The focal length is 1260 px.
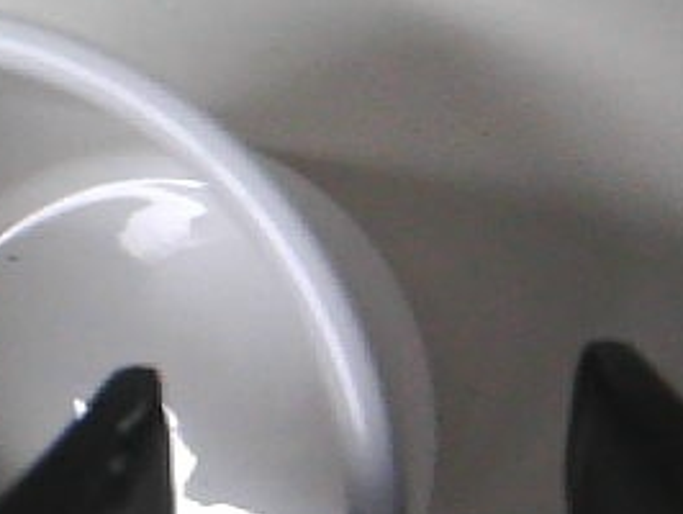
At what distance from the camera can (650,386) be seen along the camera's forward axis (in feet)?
0.35

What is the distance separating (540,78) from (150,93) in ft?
0.31

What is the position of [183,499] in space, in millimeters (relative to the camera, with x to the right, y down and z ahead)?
(-24, 36, 196)

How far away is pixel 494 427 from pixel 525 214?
0.03m

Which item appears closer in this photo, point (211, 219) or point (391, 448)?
point (391, 448)

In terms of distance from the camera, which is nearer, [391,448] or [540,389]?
[391,448]

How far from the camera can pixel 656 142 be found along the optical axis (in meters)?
0.19

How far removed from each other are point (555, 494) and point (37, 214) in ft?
0.29

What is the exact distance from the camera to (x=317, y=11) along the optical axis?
0.20m

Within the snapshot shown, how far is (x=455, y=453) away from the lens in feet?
0.63

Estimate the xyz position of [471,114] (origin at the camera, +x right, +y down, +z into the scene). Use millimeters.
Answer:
(20, -22, 192)

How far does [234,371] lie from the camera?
0.644ft

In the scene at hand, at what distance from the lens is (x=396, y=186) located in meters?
0.19

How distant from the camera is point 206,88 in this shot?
0.20 meters

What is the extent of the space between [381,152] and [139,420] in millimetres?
98

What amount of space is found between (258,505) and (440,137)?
6.1 cm

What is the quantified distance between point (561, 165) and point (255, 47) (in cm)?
5.1

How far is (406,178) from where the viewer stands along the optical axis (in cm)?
19.3

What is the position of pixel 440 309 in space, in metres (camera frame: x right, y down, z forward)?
(0.015, 0.008, 0.192)

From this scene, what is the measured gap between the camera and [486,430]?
19.1cm
